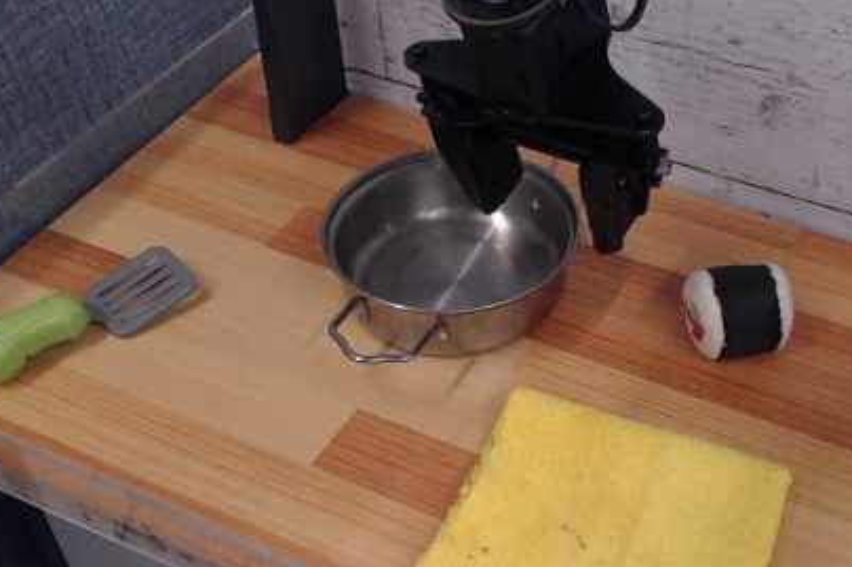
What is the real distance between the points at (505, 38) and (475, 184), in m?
0.085
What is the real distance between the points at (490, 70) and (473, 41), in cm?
1.2
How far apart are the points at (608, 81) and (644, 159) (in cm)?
2.9
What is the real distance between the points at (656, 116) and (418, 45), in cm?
9.7
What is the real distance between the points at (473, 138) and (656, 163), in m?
0.076
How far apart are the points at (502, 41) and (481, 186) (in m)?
0.087
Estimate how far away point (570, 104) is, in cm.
42.9
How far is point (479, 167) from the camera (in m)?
0.480
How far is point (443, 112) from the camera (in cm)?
45.8
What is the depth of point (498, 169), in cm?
49.2
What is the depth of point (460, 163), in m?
0.474
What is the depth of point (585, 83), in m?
0.433
